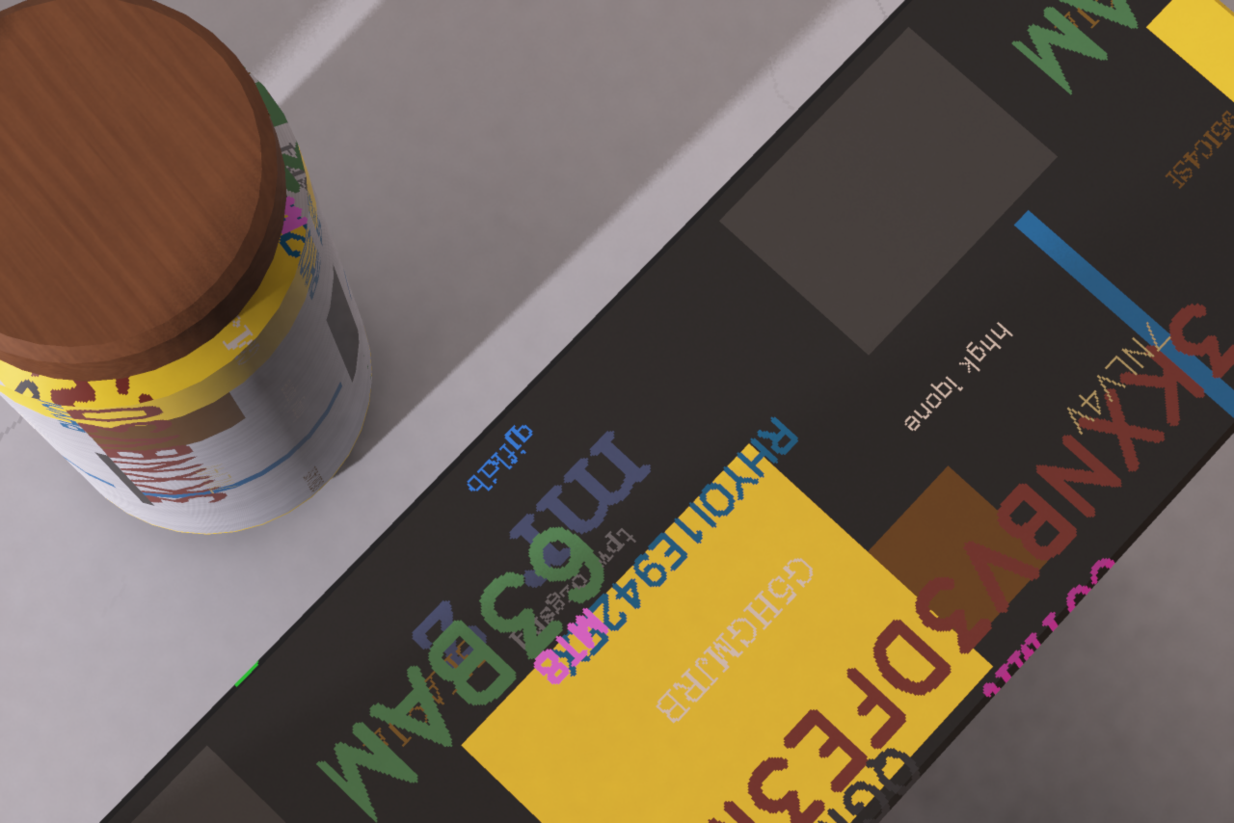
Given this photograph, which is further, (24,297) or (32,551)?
(32,551)

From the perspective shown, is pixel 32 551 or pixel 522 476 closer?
pixel 522 476

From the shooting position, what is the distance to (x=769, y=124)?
515 mm

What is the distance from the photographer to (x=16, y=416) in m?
0.50

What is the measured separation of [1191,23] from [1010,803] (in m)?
0.23

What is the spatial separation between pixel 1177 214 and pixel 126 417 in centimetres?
17.4

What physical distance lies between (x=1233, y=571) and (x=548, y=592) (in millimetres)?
252

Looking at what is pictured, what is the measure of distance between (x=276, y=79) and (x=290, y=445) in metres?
0.10

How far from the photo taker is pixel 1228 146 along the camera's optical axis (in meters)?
0.29

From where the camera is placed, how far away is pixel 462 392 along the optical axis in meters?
0.50

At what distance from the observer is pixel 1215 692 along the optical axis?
0.49 meters

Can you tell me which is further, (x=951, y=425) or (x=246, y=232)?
(x=246, y=232)

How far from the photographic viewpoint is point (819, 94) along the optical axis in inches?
11.47

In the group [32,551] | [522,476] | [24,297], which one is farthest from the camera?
[32,551]

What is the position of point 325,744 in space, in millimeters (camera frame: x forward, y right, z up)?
(275, -32, -36)

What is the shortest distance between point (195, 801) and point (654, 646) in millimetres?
52

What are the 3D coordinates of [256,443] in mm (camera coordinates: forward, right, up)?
(434, -62, -6)

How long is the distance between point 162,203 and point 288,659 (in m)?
0.11

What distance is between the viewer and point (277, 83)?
51.6 cm

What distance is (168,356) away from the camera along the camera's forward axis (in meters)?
0.37

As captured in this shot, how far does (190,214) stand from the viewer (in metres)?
0.37

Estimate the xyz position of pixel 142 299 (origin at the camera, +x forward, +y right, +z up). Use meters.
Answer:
(0.366, -0.068, 0.016)

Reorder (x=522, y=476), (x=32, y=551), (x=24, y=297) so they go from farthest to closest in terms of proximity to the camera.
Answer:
(x=32, y=551) → (x=24, y=297) → (x=522, y=476)
